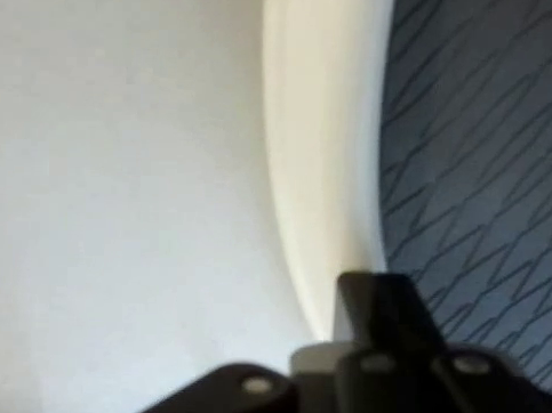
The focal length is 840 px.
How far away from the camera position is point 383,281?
163 mm

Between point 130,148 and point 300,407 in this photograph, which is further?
point 130,148

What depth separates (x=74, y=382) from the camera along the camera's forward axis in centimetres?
20.6

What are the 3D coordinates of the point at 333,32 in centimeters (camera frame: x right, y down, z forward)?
(0.9, -2.9, 14.5)

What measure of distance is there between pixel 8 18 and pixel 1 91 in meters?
0.015

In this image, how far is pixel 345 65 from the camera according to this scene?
0.486ft

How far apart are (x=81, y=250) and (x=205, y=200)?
3.0cm

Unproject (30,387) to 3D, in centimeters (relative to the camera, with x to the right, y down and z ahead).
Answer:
(-6.1, 4.5, 20.2)

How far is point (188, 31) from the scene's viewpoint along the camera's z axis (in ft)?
0.547

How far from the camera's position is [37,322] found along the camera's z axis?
0.630 feet

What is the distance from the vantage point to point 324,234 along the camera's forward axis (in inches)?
6.66

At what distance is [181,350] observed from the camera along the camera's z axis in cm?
21.2

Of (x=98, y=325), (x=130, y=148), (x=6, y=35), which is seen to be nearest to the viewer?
(x=6, y=35)

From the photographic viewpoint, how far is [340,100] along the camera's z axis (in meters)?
0.152

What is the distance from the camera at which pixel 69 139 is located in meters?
0.170

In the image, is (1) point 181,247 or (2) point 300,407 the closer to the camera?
(2) point 300,407

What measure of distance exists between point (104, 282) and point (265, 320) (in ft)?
0.150

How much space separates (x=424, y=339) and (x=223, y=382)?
1.53 inches

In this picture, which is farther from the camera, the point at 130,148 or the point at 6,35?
the point at 130,148

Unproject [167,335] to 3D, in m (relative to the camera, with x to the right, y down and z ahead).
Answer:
(-0.027, 0.033, 0.208)

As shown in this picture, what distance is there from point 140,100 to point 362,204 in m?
0.050

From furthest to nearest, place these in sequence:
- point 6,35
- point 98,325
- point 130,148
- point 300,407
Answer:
point 98,325, point 130,148, point 6,35, point 300,407
